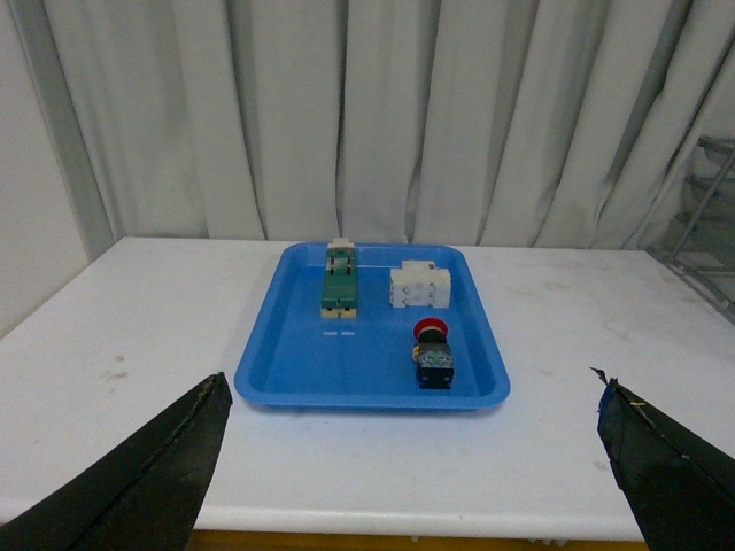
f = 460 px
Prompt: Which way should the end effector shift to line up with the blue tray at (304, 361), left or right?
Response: Left

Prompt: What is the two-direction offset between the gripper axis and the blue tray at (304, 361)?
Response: Left by 0.077 m; down by 0.259 m

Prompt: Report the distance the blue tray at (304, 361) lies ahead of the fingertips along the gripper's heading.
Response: 0.318 m

